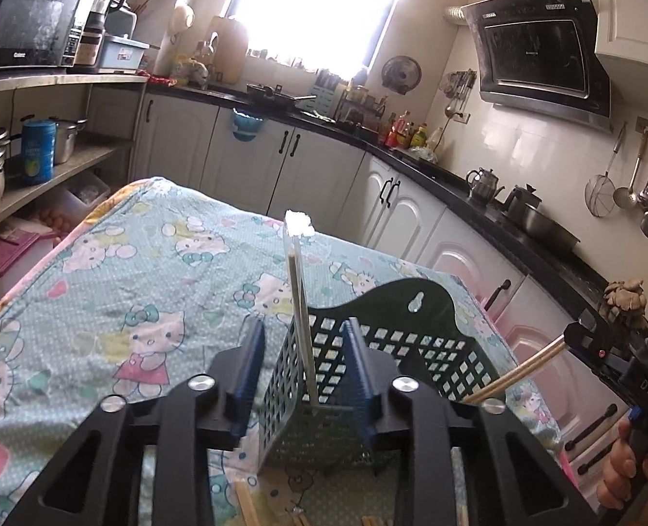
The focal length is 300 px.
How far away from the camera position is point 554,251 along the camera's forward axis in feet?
2.60

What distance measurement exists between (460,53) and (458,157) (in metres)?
0.92

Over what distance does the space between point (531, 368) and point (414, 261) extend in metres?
0.84

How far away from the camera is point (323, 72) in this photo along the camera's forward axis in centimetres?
177.5

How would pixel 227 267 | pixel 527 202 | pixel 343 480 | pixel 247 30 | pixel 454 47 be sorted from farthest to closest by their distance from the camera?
pixel 454 47 → pixel 247 30 → pixel 527 202 → pixel 227 267 → pixel 343 480

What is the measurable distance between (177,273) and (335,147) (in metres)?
1.36

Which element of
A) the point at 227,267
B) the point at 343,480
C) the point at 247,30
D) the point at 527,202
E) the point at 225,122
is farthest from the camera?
the point at 247,30

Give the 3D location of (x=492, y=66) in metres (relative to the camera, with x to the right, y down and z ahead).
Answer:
(0.948, -1.061, 1.176)

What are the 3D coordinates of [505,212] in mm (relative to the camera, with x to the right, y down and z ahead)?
(773, -206, 1084)

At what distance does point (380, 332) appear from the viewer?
23.2cm

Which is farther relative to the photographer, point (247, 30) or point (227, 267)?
point (247, 30)

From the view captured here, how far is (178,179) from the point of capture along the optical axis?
1.46 m

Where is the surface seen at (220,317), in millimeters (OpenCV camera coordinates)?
(-117, 62, 321)

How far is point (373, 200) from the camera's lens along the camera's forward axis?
4.575 ft

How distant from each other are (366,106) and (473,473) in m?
2.14

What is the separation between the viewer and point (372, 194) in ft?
4.65

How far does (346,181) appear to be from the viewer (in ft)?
5.36

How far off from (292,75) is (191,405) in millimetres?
2157

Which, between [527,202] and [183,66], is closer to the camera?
[527,202]

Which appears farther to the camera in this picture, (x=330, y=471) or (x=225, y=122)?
(x=225, y=122)

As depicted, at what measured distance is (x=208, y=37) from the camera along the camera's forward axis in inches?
50.07

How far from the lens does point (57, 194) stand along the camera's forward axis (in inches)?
31.67

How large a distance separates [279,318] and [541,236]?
93.3 cm
